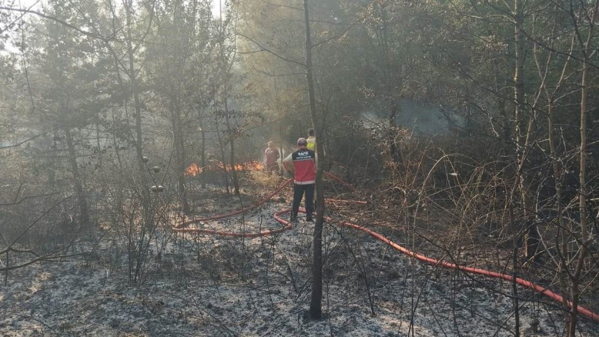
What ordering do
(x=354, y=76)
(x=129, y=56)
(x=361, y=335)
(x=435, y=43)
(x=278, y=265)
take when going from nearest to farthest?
(x=361, y=335) → (x=278, y=265) → (x=435, y=43) → (x=129, y=56) → (x=354, y=76)

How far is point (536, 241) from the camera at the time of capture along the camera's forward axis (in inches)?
240

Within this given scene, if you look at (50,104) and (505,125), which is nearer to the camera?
(505,125)

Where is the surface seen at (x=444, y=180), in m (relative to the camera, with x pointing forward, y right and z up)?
(10.88, 3.52, -0.30)

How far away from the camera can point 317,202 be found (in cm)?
428

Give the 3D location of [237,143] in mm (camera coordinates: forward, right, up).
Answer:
(19328, -2672, 1082)

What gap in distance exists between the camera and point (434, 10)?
1005 cm

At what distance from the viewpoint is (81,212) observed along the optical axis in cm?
851

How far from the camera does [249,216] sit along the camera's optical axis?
31.6 feet

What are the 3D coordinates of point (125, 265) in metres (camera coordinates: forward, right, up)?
(6.53, -2.55, -1.42)

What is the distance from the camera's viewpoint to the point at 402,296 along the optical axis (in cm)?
468

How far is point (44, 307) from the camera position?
17.0ft

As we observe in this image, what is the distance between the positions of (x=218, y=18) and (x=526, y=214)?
436 inches

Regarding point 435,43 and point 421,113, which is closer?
point 435,43

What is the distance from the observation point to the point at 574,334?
8.27 ft

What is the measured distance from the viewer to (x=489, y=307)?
483cm

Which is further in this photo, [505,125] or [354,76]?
[354,76]

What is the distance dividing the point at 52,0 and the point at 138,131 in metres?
3.39

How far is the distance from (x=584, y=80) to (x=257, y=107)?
16.8 metres

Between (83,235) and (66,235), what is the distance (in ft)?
1.57

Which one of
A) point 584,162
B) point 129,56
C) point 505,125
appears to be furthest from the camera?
point 129,56

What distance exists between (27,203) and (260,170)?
902cm

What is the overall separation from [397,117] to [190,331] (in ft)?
40.2
